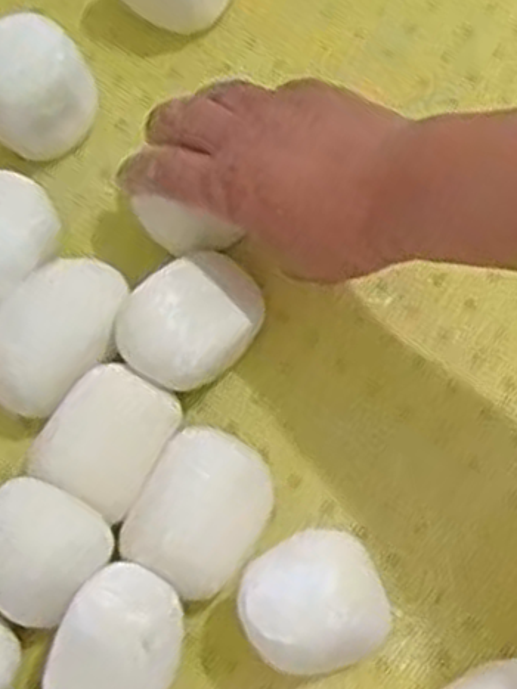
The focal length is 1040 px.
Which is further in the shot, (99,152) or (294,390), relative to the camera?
(99,152)

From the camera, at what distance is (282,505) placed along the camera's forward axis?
0.481 metres

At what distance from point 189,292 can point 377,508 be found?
13.1 centimetres

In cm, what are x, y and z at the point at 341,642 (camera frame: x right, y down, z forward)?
(3.4, 12.3, 42.0)

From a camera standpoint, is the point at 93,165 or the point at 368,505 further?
the point at 93,165

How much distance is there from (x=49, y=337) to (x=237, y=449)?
0.330 feet

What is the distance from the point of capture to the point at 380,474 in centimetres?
48.1

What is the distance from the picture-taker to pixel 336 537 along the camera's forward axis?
0.429m

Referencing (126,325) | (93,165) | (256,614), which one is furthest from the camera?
(93,165)

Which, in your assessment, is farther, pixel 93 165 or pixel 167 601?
pixel 93 165

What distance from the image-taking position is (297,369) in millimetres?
500

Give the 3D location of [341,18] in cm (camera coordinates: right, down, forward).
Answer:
(4.5, -17.3, 56.5)

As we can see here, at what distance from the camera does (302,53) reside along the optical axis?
562mm

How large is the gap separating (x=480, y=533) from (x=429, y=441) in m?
0.049

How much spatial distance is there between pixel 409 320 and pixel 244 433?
0.322ft

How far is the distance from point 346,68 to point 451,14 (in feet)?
0.217

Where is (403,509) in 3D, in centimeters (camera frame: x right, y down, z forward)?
(6.8, 7.7, 47.6)

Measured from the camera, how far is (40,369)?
0.480m

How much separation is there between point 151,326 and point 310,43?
19.6 centimetres

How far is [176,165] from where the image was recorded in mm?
469

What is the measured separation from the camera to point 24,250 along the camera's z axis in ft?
1.615

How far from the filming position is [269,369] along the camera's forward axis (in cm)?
50.0

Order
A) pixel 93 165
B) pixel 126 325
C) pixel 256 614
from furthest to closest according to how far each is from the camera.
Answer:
pixel 93 165 > pixel 126 325 > pixel 256 614
